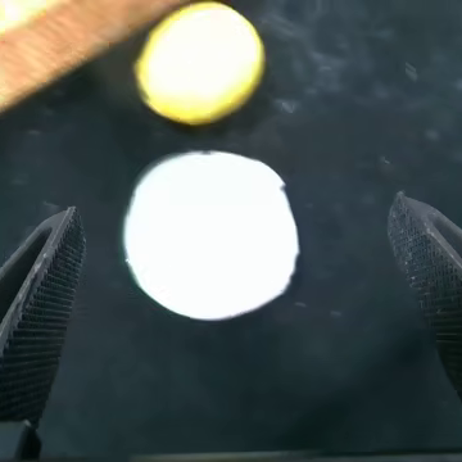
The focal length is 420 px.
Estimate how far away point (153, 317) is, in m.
0.265
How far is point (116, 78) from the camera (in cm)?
29.2
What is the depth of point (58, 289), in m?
0.103
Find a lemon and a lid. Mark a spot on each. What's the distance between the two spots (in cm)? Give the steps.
Lemon: pixel (200, 63), depth: about 24.6 cm
Lid: pixel (211, 234), depth: about 25.7 cm
Gap in the image plane: about 10.2 cm
Depth gap = 25.7 - 24.6 = 1.1 cm
Distance = sqrt(gap in the image plane^2 + depth gap^2) = sqrt(10.2^2 + 1.1^2) = 10.3 cm
